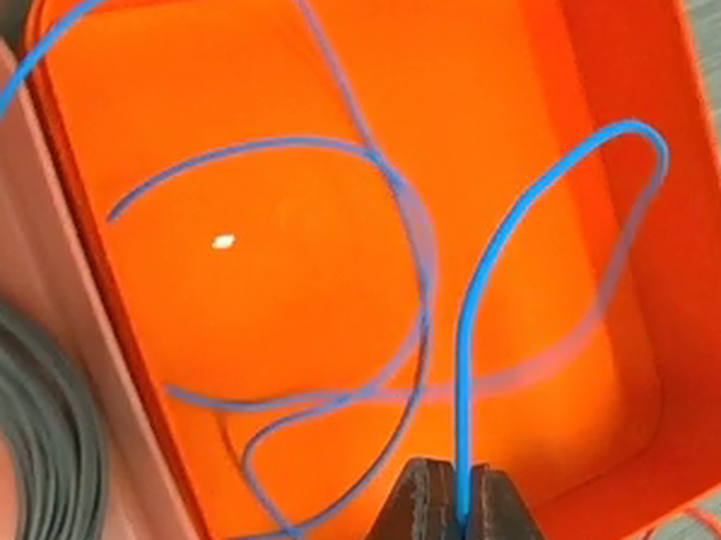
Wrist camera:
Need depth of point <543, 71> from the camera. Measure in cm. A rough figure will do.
33 cm.
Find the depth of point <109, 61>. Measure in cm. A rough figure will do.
27 cm.
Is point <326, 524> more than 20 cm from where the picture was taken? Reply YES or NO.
YES.
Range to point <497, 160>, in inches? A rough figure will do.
13 in.
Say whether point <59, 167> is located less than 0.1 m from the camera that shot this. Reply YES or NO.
NO.
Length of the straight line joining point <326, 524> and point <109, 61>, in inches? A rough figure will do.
6 in.
